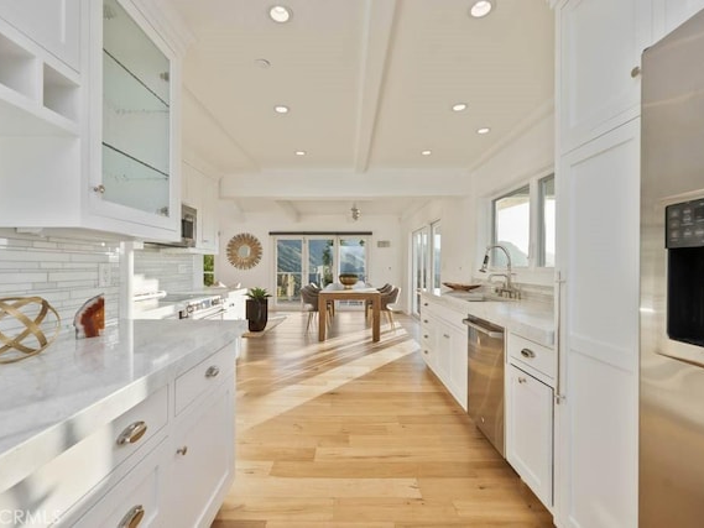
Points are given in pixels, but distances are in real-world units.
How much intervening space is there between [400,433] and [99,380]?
2.05m

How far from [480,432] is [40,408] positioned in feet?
8.19

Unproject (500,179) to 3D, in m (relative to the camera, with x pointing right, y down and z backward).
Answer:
(1.57, -0.89, -3.62)

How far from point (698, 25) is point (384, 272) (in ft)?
27.0

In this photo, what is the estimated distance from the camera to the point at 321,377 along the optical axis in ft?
11.4

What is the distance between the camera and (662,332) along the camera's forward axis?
90cm

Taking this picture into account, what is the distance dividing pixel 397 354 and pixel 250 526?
3050mm

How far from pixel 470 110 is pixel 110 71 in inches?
97.6

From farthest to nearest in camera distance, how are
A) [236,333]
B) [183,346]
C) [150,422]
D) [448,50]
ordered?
[448,50], [236,333], [183,346], [150,422]

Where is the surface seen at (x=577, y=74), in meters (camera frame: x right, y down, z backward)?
(0.90, -0.76, -1.37)

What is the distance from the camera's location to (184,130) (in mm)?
3187

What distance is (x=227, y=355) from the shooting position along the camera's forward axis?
61.8 inches

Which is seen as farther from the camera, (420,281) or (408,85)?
(420,281)

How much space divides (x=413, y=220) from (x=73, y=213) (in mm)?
7164

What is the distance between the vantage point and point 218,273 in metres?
8.78

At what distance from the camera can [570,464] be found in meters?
1.40

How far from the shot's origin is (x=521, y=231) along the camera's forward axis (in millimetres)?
3396

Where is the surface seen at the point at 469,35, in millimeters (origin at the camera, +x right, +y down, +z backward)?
(638, -1249, -1855)

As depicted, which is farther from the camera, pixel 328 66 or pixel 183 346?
pixel 328 66

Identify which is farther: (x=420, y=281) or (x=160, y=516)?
(x=420, y=281)

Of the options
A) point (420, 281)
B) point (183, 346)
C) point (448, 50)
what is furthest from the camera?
point (420, 281)

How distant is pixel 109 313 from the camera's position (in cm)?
168

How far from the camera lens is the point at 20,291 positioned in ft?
3.87
